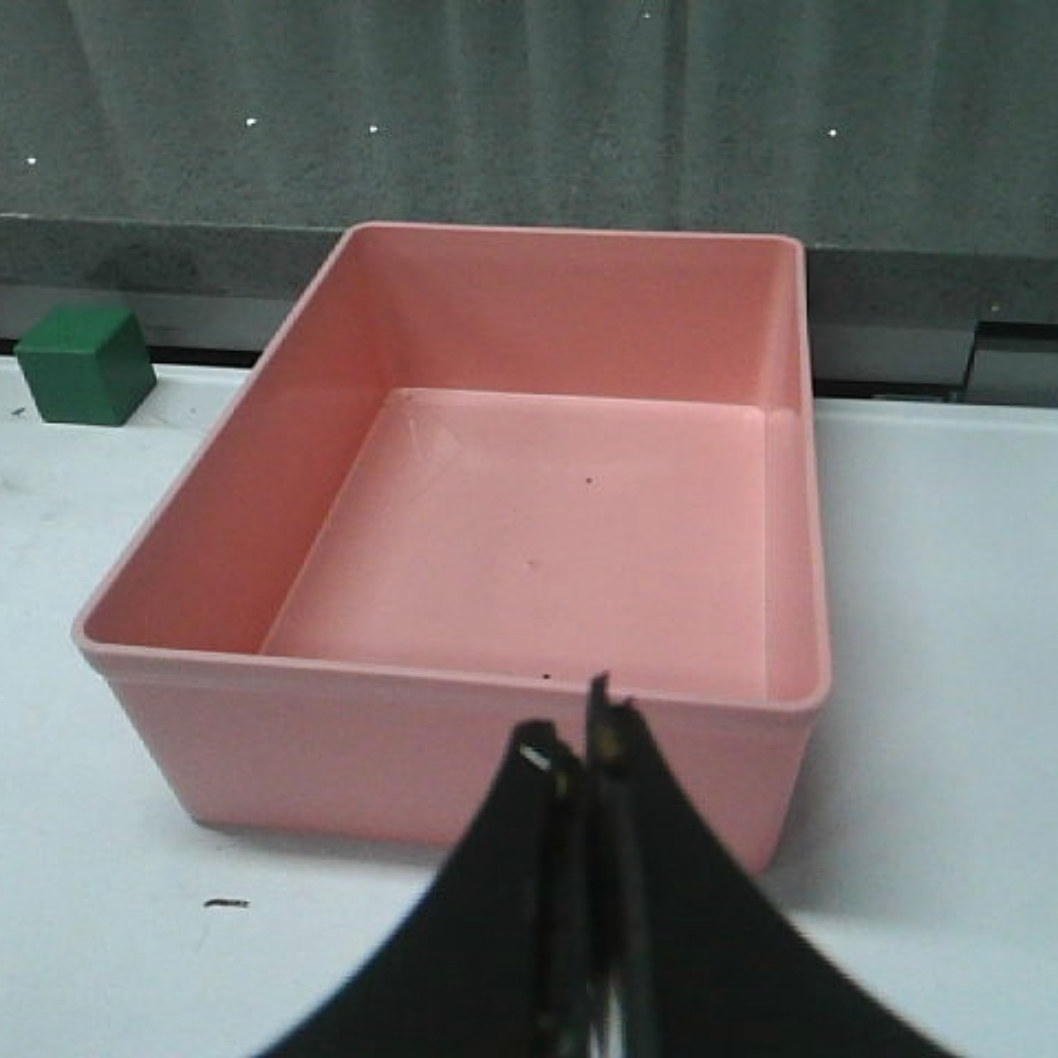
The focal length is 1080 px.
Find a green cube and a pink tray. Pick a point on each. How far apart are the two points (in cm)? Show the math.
Green cube: pixel (87, 362), depth ≈ 59.3 cm
Pink tray: pixel (508, 468), depth ≈ 57.2 cm
Difference in the image plane ≈ 23.6 cm
Depth difference = 59.3 - 57.2 = 2.1 cm
Straight-line distance = sqrt(difference in the image plane^2 + depth difference^2) = sqrt(23.6^2 + 2.1^2) = 23.7 cm
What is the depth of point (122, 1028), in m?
0.355
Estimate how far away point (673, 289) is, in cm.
57.4
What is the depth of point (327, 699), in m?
0.344
